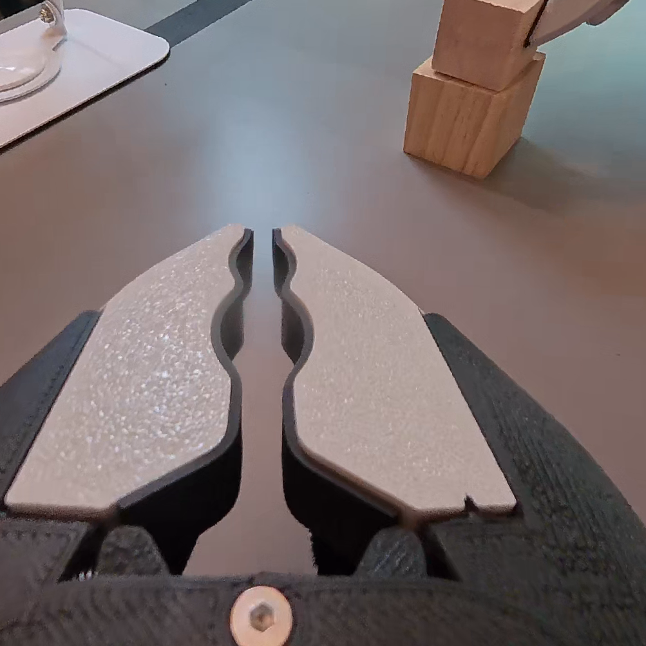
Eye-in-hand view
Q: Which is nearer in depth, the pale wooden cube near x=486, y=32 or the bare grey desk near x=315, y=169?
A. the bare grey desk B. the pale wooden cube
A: B. the pale wooden cube
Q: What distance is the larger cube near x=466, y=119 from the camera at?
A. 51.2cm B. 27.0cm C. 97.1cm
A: B. 27.0cm
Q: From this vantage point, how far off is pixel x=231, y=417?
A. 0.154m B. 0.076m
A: B. 0.076m
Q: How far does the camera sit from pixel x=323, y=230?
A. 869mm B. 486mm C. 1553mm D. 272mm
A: D. 272mm
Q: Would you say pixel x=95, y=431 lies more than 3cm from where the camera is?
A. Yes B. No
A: A. Yes
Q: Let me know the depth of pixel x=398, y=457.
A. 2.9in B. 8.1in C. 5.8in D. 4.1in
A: A. 2.9in
